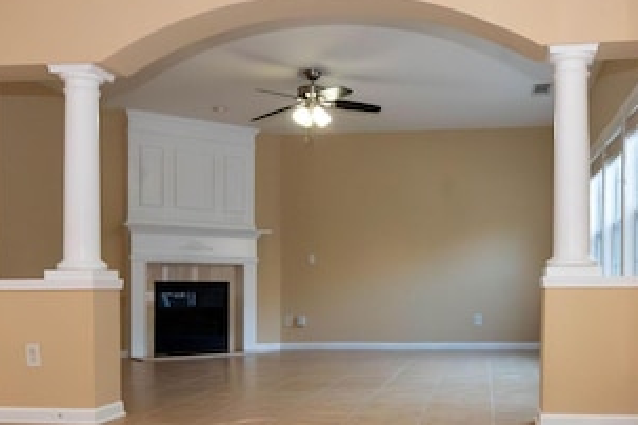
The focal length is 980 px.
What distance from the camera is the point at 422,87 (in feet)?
31.8

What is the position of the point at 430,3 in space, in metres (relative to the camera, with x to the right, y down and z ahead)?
(0.57, -1.08, 5.15)

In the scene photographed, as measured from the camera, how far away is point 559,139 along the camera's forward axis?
528 centimetres

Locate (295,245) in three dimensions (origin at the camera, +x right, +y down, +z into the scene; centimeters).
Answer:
(-30, 41, 1226)

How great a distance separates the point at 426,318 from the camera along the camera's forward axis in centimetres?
1212

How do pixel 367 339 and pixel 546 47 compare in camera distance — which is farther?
pixel 367 339

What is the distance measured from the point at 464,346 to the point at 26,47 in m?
7.91

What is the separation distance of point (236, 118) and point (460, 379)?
4.36 m

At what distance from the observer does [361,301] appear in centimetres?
1214

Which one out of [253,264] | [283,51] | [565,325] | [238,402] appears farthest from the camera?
[253,264]

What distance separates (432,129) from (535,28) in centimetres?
705

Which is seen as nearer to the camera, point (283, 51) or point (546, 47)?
point (546, 47)

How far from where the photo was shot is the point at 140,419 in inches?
216

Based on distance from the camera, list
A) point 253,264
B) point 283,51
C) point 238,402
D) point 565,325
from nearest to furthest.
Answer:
point 565,325
point 238,402
point 283,51
point 253,264

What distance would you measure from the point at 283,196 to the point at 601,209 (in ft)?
13.2

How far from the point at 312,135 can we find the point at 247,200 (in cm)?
130

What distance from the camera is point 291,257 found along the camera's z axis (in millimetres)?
12267

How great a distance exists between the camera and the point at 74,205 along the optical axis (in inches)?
214

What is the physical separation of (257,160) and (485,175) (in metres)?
2.77

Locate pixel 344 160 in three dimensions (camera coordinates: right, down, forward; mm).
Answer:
(303, -639, 12255)

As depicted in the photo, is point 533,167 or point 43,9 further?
point 533,167

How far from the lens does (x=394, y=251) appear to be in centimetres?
1220

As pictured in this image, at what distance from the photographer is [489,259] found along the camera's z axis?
1212 cm
